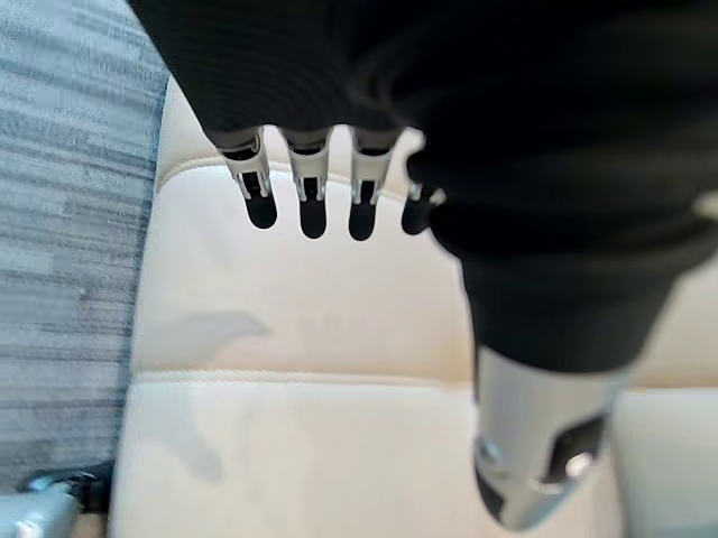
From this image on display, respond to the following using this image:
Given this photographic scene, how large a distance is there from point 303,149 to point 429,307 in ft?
0.80

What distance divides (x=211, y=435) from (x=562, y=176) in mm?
265

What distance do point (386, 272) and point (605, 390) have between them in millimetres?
267

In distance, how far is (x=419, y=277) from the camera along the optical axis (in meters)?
0.35

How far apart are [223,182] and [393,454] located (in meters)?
0.27

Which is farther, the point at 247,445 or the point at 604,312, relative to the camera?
the point at 247,445

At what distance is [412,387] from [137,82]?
781 mm

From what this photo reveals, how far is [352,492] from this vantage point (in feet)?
0.88

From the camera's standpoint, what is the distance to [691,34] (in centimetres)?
4.1

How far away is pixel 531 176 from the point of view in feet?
0.18

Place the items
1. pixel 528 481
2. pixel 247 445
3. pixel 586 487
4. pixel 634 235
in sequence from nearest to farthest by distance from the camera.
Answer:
pixel 634 235
pixel 528 481
pixel 247 445
pixel 586 487

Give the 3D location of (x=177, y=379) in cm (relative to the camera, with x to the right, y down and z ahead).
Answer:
(-13.9, 6.7, 26.0)

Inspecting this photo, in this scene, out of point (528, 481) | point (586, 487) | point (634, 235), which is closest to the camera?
point (634, 235)

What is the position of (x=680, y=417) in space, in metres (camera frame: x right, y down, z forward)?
(0.415, 0.170, 0.462)

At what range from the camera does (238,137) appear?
10.8 centimetres

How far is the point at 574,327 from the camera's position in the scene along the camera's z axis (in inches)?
2.53

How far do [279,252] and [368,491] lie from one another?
20.2 cm

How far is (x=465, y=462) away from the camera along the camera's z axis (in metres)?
0.33

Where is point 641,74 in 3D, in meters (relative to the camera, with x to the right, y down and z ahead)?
(0.033, -0.026, 0.042)

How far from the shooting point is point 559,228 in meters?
0.06

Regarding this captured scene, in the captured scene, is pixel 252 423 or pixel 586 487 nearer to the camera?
pixel 252 423

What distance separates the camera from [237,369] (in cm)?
26.0

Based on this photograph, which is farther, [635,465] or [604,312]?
[635,465]
